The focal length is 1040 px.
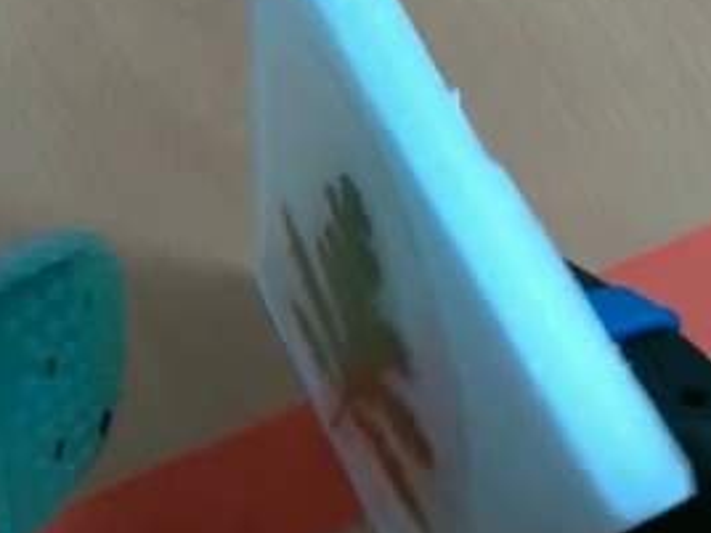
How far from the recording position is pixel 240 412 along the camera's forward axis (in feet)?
0.532

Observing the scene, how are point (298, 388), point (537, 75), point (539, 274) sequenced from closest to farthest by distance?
point (539, 274)
point (298, 388)
point (537, 75)

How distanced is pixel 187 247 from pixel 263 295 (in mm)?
17

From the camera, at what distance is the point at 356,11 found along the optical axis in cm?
7.8

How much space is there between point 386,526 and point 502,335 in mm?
78

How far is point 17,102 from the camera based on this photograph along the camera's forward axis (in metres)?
0.182

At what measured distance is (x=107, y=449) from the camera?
0.522 feet

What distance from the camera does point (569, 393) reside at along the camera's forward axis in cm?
7.2

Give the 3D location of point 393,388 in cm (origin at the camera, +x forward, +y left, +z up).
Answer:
(10.6, -0.4, -1.2)

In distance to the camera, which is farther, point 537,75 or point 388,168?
point 537,75

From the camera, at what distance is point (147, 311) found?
168 mm

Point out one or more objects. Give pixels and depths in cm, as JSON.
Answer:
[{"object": "leaf card", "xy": [425, 338], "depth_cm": 8.9}]

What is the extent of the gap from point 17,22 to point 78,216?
41 mm

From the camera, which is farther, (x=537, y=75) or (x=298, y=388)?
(x=537, y=75)

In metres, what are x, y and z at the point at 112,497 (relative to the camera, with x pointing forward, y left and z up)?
(0.157, 0.036, -0.034)

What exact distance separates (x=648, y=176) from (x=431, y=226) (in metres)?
0.114

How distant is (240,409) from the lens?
16.2 cm

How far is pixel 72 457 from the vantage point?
152 millimetres
